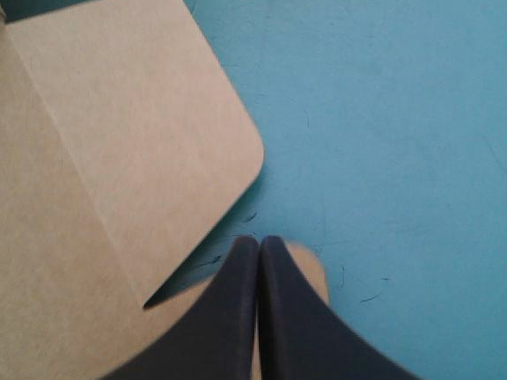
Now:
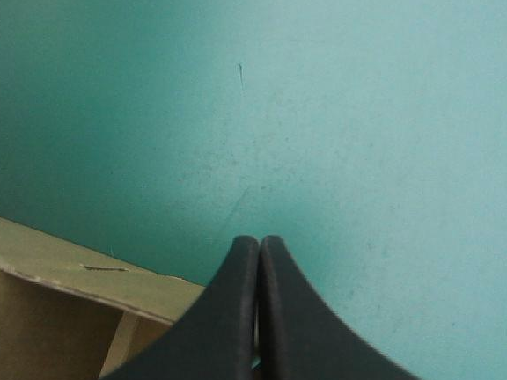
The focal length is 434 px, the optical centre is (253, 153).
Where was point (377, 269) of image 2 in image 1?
out of view
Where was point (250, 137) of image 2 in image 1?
out of view
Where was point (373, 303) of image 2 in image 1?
out of view
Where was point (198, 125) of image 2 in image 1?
out of view
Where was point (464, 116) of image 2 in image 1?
out of view
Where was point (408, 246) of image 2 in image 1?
out of view
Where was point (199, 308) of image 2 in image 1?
on the gripper
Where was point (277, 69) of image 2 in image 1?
out of view
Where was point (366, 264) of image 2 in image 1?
out of view
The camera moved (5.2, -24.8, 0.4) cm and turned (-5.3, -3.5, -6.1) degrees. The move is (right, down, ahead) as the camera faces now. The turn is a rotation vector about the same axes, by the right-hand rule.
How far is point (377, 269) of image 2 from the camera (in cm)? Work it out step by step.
In image 1: out of view, so can't triangulate
Depth by eye ≈ 28.5 cm
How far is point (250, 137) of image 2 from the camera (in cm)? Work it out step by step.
In image 1: out of view, so can't triangulate
Depth by eye ≈ 30.3 cm
